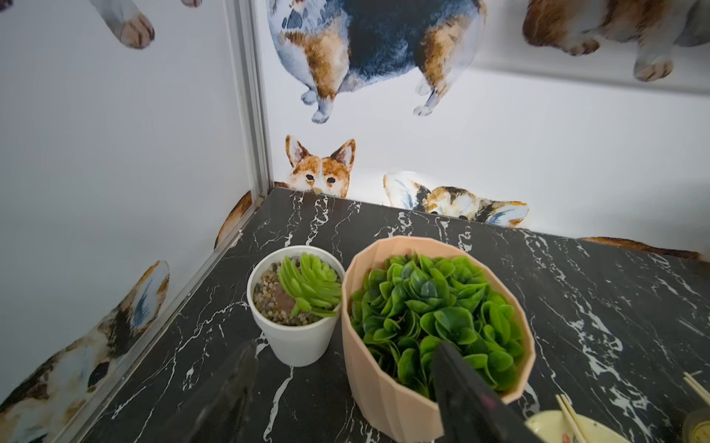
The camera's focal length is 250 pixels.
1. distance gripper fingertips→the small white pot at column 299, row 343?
5.1 inches
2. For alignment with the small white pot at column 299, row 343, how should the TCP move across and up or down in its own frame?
left 1.6 inches and down 3.7 inches
